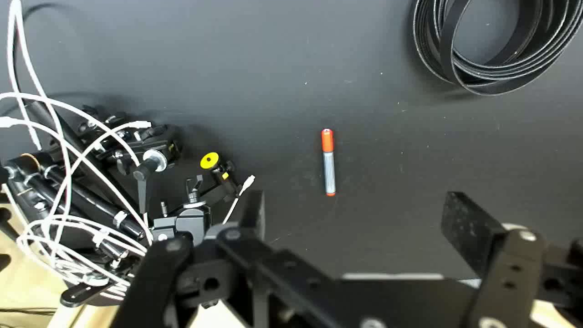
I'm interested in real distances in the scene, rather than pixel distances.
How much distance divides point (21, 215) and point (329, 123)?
1.688ft

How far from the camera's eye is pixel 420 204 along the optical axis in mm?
658

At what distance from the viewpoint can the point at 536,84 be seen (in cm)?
54.5

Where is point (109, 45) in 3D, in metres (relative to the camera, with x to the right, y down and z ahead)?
(-0.280, -0.184, 0.510)

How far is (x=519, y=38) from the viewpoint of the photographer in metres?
0.498

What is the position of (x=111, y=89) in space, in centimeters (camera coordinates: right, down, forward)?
(-29.5, -12.3, 54.2)

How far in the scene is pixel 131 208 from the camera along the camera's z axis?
0.514 metres

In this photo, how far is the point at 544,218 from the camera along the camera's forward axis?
0.681 metres

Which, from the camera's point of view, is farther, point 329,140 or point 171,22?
point 329,140

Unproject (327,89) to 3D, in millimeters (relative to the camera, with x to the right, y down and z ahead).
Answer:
(55, -124, 546)

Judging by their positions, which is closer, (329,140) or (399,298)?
(399,298)

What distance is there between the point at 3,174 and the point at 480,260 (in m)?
0.632

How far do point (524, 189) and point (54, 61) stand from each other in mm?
852

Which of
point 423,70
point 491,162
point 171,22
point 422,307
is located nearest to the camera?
point 422,307

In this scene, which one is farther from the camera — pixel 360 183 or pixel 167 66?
pixel 360 183

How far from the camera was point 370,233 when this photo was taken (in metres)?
0.694

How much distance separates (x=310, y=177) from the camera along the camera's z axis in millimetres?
626

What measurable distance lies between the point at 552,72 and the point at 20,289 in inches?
69.05

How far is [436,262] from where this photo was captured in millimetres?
738

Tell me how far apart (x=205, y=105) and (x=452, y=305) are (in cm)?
52.5

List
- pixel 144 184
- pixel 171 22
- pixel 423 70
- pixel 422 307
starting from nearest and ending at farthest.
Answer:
1. pixel 422 307
2. pixel 144 184
3. pixel 171 22
4. pixel 423 70

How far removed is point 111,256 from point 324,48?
45.6cm

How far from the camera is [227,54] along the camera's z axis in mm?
518
